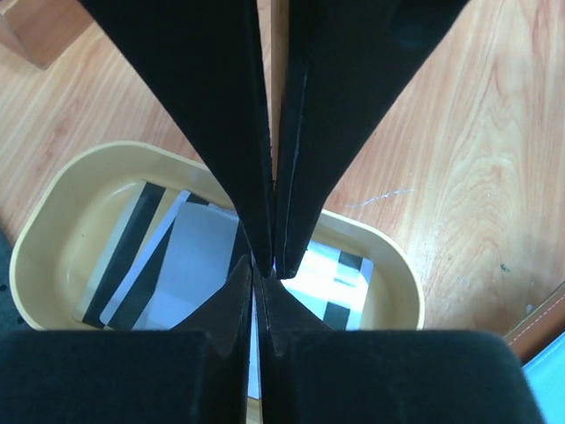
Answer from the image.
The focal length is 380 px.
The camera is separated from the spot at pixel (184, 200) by 0.218 m.
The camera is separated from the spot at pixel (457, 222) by 0.238 m.
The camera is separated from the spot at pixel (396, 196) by 0.240 m.
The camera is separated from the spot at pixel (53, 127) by 0.237 m.
